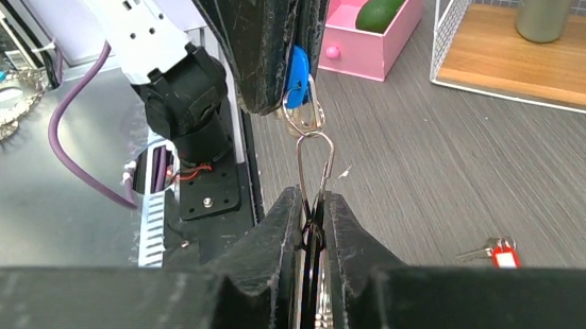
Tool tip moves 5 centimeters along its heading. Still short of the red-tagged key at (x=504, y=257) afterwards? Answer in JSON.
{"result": true}
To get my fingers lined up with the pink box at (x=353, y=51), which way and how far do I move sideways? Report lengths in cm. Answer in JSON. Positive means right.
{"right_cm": 4.5}
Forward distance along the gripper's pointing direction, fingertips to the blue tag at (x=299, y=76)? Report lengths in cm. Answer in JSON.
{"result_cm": 2.4}
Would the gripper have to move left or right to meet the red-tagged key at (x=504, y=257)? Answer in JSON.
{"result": "right"}
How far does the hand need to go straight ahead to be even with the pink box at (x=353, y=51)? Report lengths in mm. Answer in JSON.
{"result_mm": 382}
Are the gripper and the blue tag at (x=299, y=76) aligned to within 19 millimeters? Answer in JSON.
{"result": false}
